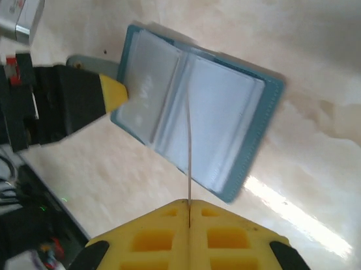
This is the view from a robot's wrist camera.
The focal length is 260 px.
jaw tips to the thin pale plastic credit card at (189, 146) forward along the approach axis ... 0.118 meters
